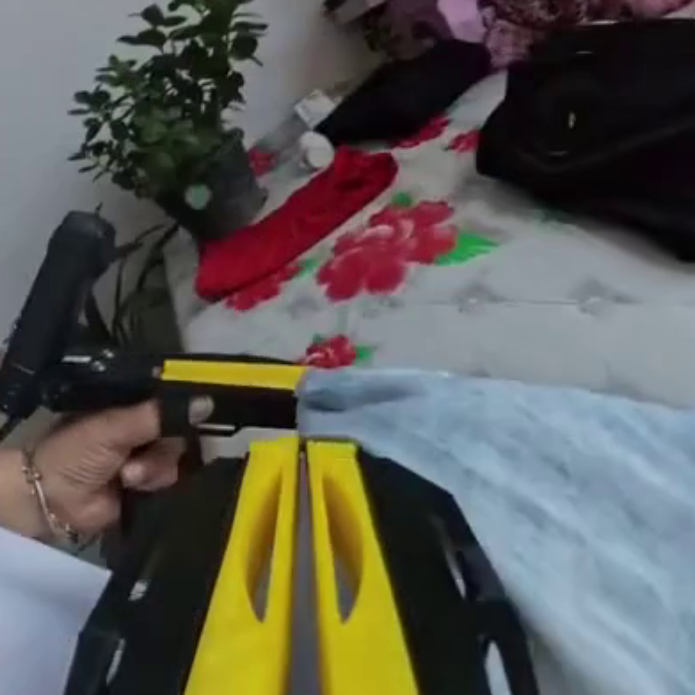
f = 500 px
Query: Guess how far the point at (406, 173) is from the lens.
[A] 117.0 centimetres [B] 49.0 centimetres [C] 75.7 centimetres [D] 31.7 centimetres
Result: [C]
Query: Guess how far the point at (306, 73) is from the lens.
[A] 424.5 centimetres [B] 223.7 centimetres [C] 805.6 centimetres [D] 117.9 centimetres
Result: [D]
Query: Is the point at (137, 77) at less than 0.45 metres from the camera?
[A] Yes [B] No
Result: [B]
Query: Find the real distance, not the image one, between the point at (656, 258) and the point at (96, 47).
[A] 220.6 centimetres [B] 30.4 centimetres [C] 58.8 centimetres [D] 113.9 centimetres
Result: [D]
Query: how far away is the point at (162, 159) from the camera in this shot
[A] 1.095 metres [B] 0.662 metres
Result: [B]
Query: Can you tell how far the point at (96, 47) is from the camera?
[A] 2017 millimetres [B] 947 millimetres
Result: [B]
